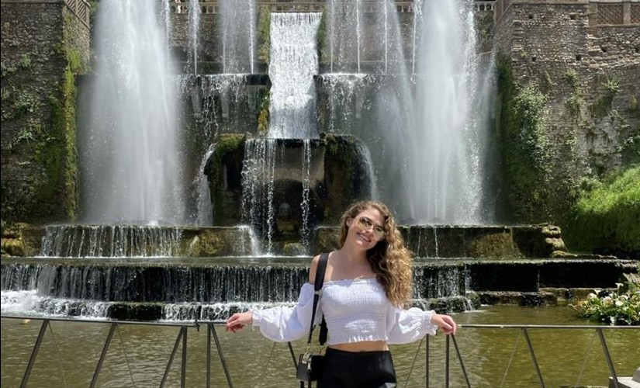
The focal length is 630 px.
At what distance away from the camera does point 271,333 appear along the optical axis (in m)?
2.71

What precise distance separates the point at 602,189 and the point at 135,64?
16.5 meters

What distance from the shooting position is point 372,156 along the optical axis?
2306 centimetres

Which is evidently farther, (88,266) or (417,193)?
(417,193)

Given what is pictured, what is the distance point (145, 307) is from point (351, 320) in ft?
26.9

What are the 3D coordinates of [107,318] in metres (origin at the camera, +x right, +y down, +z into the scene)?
(-3.39, 1.98, 10.05)

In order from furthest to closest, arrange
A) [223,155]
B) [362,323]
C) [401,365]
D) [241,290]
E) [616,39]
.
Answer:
1. [616,39]
2. [223,155]
3. [241,290]
4. [401,365]
5. [362,323]

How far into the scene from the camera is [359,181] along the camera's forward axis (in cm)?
1883

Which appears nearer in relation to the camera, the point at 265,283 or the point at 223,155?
the point at 265,283

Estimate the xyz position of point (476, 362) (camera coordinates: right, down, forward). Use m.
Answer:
(1.72, 1.86, 6.93)

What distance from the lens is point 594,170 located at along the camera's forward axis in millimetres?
20984

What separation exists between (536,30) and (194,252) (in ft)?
45.5

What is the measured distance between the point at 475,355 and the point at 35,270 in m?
8.01

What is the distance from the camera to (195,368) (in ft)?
21.9

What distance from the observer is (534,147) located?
68.0ft

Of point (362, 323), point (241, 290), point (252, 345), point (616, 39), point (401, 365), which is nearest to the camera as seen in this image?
point (362, 323)

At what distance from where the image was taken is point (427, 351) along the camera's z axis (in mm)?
4246

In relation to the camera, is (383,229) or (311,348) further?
(311,348)

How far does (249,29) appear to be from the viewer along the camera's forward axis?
25969mm

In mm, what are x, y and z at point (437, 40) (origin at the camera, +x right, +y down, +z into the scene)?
(4348, -5649, 23250)

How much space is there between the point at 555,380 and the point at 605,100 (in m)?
17.6

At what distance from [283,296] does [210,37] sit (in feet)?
57.1

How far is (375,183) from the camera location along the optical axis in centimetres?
2153
